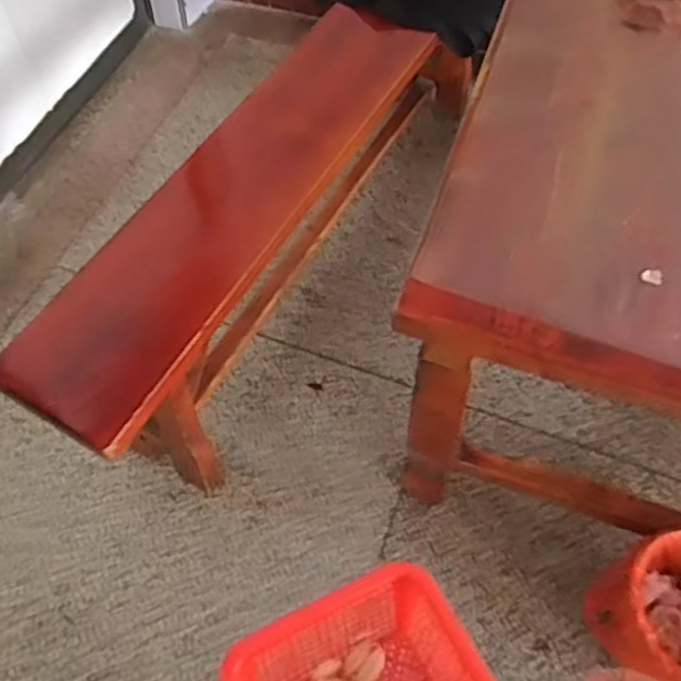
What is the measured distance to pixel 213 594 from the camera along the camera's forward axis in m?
1.300

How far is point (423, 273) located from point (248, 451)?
789 mm

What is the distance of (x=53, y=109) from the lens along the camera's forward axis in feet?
6.175

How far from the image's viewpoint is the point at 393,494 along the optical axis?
1396mm

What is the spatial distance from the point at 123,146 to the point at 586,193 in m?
1.427

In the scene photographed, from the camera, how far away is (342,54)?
4.425 ft

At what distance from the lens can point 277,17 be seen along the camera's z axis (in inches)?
87.30

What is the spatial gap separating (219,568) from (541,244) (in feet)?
2.760

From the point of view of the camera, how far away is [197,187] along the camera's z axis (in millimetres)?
1305

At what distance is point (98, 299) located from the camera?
120.6cm

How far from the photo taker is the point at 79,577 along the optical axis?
1.318 m

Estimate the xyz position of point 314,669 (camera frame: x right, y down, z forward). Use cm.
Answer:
(-1.8, 19.7, 51.5)

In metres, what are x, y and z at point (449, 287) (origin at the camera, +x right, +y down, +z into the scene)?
(0.106, -0.059, 0.741)

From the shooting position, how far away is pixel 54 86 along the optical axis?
1.839m

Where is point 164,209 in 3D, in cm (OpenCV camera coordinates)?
(-31.1, -23.7, 128.0)

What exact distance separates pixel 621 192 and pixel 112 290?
0.803 m
